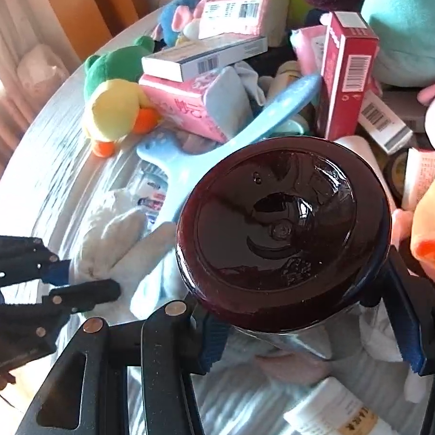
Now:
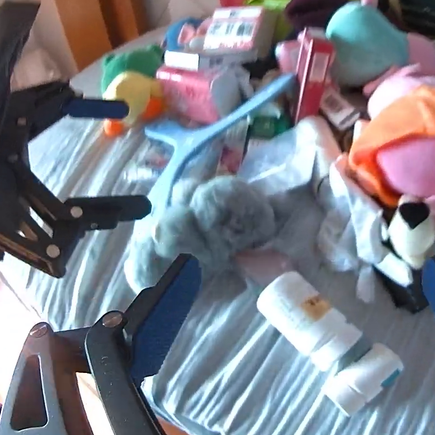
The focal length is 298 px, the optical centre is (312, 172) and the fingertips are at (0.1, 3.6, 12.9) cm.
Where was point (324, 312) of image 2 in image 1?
[365, 433]
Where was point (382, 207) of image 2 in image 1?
out of view
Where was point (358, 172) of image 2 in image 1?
[423, 260]
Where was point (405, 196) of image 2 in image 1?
out of view
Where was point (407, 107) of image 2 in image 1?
out of view
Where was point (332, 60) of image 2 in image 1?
[374, 59]
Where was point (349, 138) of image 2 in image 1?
[399, 168]
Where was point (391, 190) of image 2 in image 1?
out of view
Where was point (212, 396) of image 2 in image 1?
out of view
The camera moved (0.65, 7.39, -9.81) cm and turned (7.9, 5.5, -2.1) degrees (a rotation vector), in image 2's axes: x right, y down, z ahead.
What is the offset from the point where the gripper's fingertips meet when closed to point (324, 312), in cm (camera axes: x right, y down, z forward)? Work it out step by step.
Same point in image 1: (365, 433)
Lens distortion: too large to triangulate
Depth by eye ≈ 20.2 cm
Right of the camera ≈ 0.9 cm
Down from the camera ≈ 10.3 cm
Offset = (right, down, depth) - fingertips = (0.9, 10.3, 20.2) - (0.1, 3.6, 12.9) = (0.8, 6.7, 7.3) cm
Between the fingers? no
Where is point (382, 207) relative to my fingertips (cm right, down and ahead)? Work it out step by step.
Same point in image 1: out of view, so can't triangulate
Depth by eye ≈ 25.0 cm
Right of the camera ≈ 6.1 cm
Down from the camera ≈ 3.0 cm
Offset = (right, down, depth) - fingertips = (6.1, 3.0, 25.0) - (0.1, 3.6, 12.9) = (6.0, -0.6, 12.1) cm
Between the fingers? no
